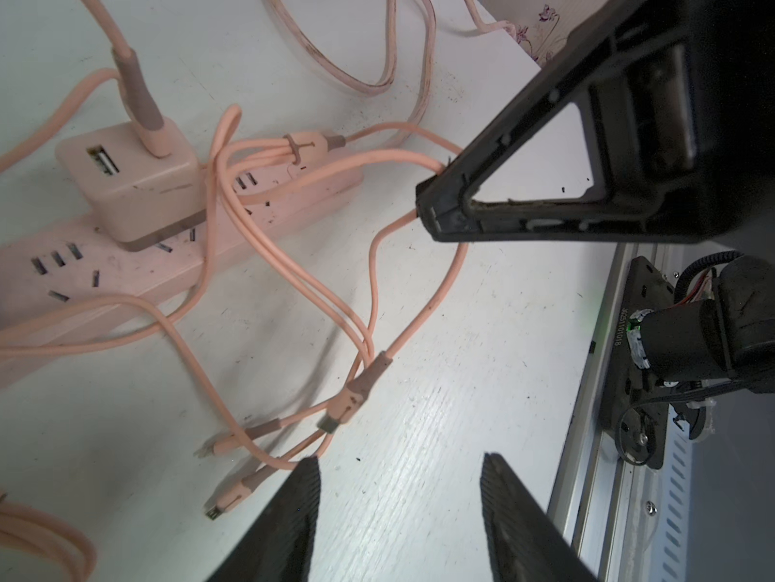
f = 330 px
How do I reposition the tool tip sideways and up or down so it's aimed at the smooth pink power strip at (141,267)?
Left: 12.4 centimetres and up: 2.6 centimetres
What would it take, sideways and vertically, for the arm to point at the charger block at (131,185)?
Left: 10.2 centimetres and up: 6.5 centimetres
What's the approach-axis offset to the smooth pink power strip at (141,267) from the fingertips?
7.8 centimetres
